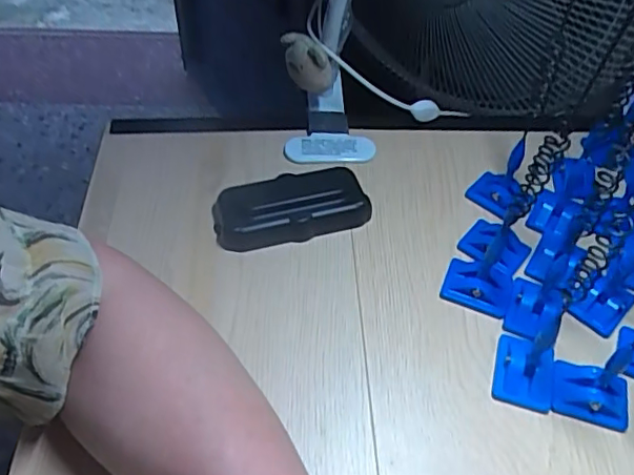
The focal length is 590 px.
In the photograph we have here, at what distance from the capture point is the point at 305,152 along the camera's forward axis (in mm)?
474

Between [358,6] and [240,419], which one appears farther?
[358,6]

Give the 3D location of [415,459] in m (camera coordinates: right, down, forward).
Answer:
(0.055, 0.124, 0.329)

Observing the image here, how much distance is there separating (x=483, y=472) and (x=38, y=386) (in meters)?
0.234

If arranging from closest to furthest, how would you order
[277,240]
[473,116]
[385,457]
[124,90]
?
[385,457] < [277,240] < [473,116] < [124,90]

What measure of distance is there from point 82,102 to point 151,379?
1.329 m

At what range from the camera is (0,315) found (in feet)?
0.862

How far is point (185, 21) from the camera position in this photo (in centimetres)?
134.4

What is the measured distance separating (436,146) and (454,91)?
0.309m

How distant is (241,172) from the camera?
0.442m

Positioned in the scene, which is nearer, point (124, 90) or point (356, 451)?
point (356, 451)

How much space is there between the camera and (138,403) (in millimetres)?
278

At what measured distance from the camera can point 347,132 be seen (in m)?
0.492

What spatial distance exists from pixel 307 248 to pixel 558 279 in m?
0.173

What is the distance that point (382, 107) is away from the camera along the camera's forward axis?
1.586ft

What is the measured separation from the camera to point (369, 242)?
1.419 ft

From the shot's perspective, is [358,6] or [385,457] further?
[358,6]

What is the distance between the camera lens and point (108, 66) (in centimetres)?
148.4

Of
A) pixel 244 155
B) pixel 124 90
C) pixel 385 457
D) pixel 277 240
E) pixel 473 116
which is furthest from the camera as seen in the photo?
pixel 124 90

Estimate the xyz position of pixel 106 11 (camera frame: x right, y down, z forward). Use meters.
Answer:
(-0.848, -0.916, 2.436)

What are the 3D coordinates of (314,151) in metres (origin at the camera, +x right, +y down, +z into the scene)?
(-0.001, -0.068, 0.475)

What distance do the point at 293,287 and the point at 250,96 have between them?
39.07 inches

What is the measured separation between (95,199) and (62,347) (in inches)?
7.48
